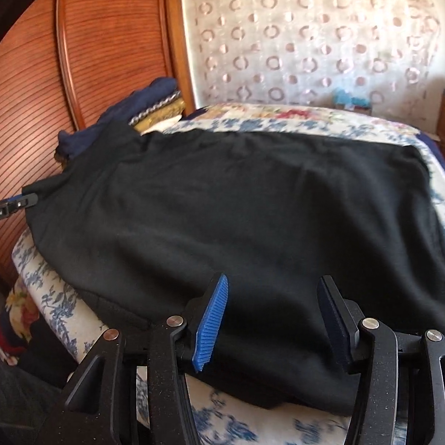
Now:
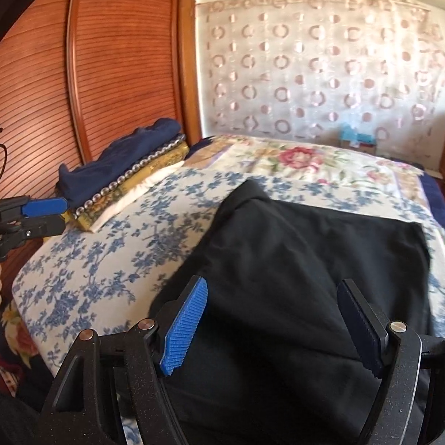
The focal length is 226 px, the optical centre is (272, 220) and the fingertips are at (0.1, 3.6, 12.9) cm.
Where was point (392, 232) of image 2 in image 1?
[389, 153]
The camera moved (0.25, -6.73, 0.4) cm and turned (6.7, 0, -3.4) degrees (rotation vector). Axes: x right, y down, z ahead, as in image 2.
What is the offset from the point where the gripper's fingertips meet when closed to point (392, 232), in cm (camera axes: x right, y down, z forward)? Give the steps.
Same point in image 1: (389, 153)
Lens distortion: too large to triangulate
Depth by eye ≈ 27.0 cm
Right of the camera ≈ 16.1 cm
Down from the camera ≈ 1.6 cm
Offset = (right, down, depth) - fingertips = (16.1, 1.6, 27.0) - (0.1, 3.6, 12.9) = (16.0, -2.0, 14.1) cm
Would the fingertips close on that exact spot? no
